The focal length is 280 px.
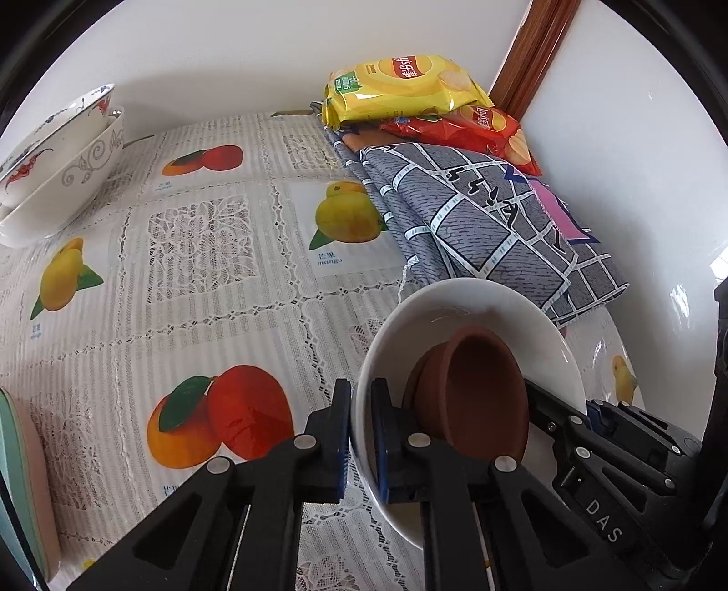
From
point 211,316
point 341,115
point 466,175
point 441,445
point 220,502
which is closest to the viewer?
point 220,502

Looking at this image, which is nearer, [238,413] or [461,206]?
[238,413]

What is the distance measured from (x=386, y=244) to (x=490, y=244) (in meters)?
0.081

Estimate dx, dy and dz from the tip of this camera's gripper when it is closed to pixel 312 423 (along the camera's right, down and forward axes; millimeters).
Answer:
(-16, 1, -41)

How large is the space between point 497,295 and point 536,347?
3.9cm

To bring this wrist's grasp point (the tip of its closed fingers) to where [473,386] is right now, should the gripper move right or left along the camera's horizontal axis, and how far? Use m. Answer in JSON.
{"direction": "right", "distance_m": 0.054}

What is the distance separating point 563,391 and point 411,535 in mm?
107

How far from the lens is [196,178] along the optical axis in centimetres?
19.7

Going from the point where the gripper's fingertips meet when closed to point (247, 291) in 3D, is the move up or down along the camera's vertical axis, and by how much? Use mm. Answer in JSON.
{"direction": "up", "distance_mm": 50}

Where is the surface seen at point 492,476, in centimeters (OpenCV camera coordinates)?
(3.7, 4.5, 6.2)

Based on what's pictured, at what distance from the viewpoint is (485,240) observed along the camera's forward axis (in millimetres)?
147

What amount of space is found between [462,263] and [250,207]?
0.514 ft

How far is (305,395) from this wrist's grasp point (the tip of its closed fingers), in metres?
0.030

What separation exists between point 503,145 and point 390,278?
24.4 cm

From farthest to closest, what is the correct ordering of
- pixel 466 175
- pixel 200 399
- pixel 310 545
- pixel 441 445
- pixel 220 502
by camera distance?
pixel 466 175, pixel 200 399, pixel 310 545, pixel 441 445, pixel 220 502

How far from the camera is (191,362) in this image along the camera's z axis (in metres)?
0.133

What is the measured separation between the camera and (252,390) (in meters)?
0.135

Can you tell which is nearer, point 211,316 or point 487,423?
point 487,423

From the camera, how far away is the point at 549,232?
0.223 meters

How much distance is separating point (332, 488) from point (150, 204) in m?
0.245

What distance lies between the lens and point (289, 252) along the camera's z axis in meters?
0.180

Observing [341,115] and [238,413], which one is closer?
[238,413]

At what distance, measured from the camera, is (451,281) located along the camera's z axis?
4.58 inches

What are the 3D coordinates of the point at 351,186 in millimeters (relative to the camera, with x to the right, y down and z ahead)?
(-6, -109, 218)

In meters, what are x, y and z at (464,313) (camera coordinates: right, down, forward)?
(0.051, -0.001, 0.129)

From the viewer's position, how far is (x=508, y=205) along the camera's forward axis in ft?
0.715

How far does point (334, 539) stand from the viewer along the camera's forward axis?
0.108 metres
